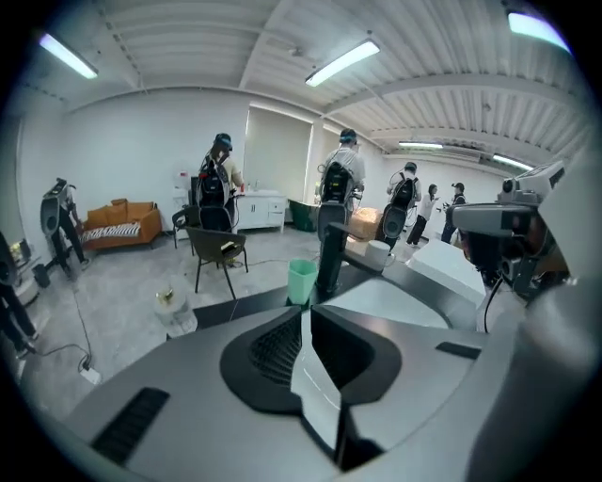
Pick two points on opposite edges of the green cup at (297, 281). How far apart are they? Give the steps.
True size ≈ 5.7 cm
Opposite edges: (288, 281), (314, 282)
Apparent size = √((314 − 288)² + (282 − 281)²) = 26 px
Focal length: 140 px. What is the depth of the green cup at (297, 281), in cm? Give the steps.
Distance = focal length × true size / apparent size = 140 × 5.7 / 26 = 30.7 cm
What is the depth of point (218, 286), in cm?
129.0
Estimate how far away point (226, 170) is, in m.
1.216
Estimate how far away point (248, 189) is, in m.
2.614
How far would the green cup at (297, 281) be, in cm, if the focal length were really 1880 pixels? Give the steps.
Distance = focal length × true size / apparent size = 1880 × 5.7 / 26 = 412.2 cm
